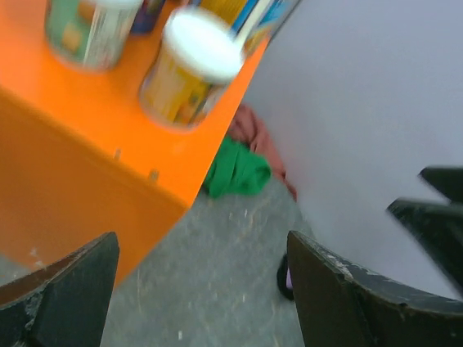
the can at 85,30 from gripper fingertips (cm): 18.8
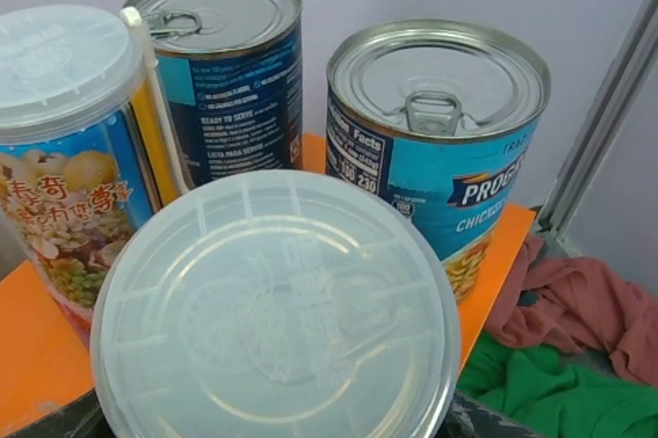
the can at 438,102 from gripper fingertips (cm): 12.0
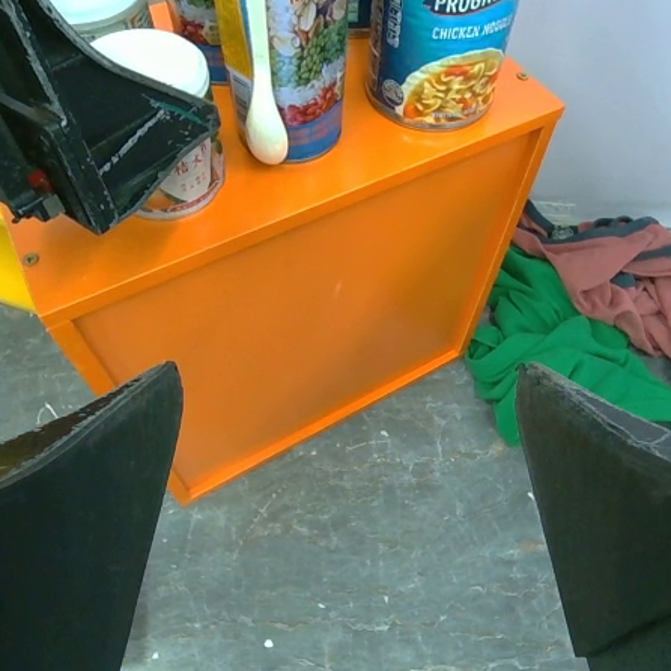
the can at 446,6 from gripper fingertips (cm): 23.9
